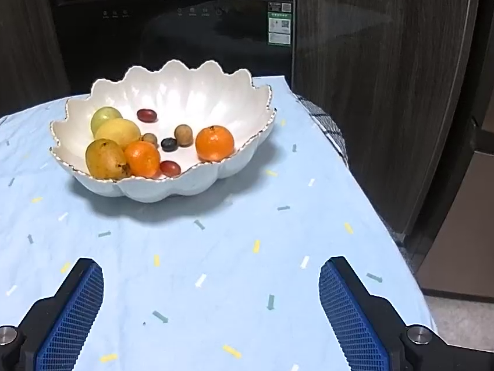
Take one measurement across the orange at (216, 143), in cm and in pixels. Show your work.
True size ≈ 4.7 cm
Opposite edges: (195, 143), (234, 143)
Apparent size = 234 - 195 = 39 px
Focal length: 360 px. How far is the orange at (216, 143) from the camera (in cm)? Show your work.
Depth = focal length × true size / apparent size = 360 × 4.7 / 39 = 43.4 cm
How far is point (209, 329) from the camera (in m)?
0.274
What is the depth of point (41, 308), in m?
0.084
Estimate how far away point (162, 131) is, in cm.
50.8
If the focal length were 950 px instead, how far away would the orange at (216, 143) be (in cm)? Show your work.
Depth = focal length × true size / apparent size = 950 × 4.7 / 39 = 114.5 cm
